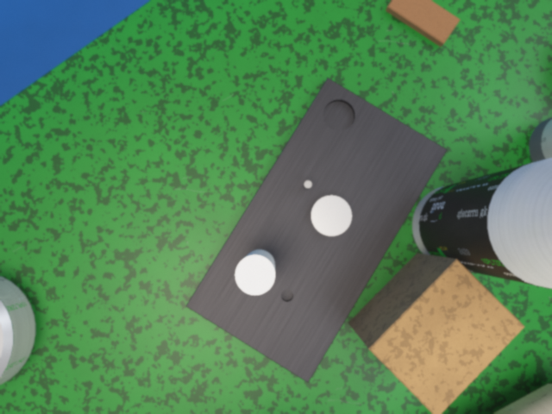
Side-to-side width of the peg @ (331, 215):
0.03 metres
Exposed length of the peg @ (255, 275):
0.07 metres
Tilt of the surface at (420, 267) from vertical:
0°
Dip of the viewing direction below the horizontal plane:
87°
